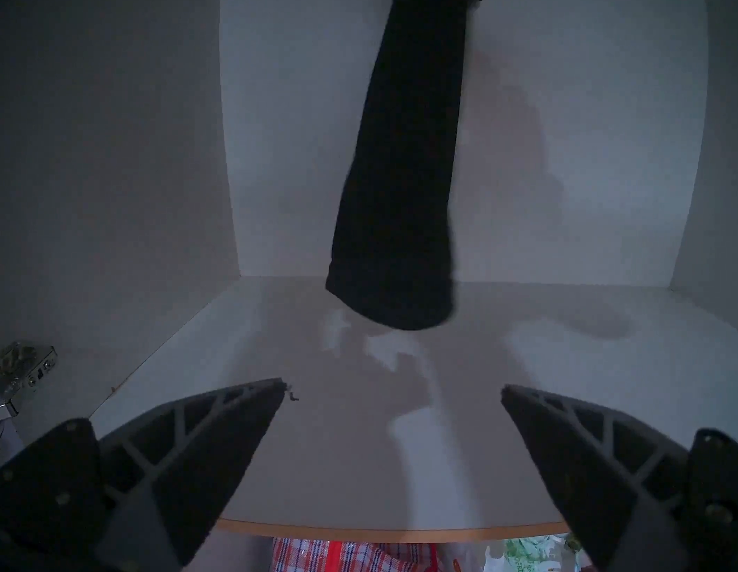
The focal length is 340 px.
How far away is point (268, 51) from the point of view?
55.5 centimetres

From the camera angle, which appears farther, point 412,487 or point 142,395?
point 142,395

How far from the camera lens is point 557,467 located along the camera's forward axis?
76 millimetres

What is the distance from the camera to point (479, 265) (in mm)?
677

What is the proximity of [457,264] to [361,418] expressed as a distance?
42.9cm

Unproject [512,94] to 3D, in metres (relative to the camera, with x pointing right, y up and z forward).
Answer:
(0.249, 0.338, 0.554)

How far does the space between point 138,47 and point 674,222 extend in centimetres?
97.7

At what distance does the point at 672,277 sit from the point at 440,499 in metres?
0.771

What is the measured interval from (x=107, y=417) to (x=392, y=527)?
0.991 ft

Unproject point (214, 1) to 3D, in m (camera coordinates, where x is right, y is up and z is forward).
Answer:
(-0.271, 0.487, 0.505)

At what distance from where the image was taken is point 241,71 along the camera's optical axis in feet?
1.867

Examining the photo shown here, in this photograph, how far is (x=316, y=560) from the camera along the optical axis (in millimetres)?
701

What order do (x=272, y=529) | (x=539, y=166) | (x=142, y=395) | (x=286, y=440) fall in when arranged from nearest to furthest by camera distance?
(x=272, y=529) → (x=286, y=440) → (x=142, y=395) → (x=539, y=166)

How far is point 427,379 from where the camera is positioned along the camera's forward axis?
39.2 centimetres

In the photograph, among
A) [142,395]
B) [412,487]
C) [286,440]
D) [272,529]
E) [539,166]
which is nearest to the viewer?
[272,529]

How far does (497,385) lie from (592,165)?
1.606ft

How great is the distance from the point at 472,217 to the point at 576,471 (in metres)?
0.618

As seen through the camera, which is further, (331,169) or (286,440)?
(331,169)

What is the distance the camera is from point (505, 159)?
0.597 meters

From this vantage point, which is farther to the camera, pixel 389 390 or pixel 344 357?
pixel 344 357

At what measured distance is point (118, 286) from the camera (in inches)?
14.37

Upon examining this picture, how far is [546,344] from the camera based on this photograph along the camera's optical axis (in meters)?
0.461

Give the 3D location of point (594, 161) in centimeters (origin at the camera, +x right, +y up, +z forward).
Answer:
(42.8, 23.9, 58.5)
